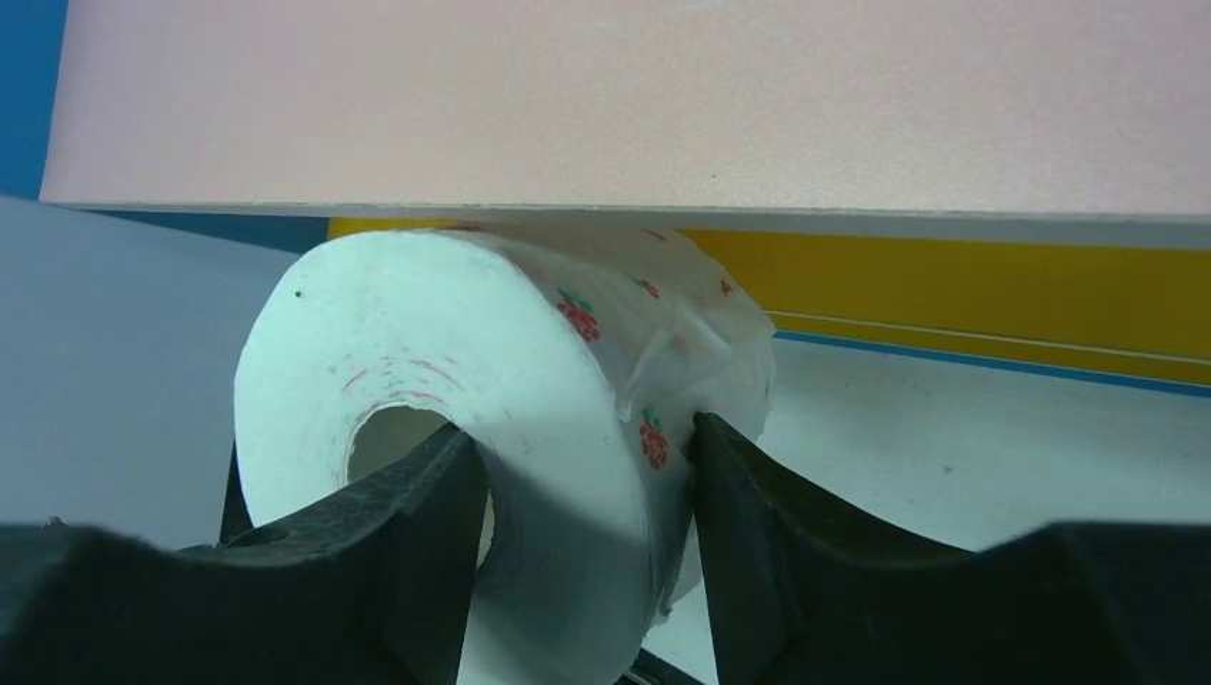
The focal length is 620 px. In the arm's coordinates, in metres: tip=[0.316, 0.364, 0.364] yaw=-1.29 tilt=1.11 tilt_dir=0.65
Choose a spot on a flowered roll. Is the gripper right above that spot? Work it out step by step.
Flowered roll: pixel (429, 343)
Going straight down, the gripper lands at: (889, 413)
Error right in the image ≈ -0.005 m
Error up in the image ≈ 0.014 m
Image right, in the arm's axes = (cos(yaw), sin(yaw)) = (cos(-1.29), sin(-1.29)) = (0.277, -0.961)
Image up, in the arm's axes = (-sin(yaw), cos(yaw)) = (0.961, 0.277)
Move = error right · image right + error up · image up = -0.005 · (0.277, -0.961) + 0.014 · (0.961, 0.277) = (0.012, 0.009) m
New position = tip + move = (0.316, 0.364) + (0.012, 0.009) = (0.328, 0.373) m
Length of the move = √(0.012² + 0.009²) = 0.015 m
Lined up (within 0.02 m)? 0.015 < 0.02, so yes
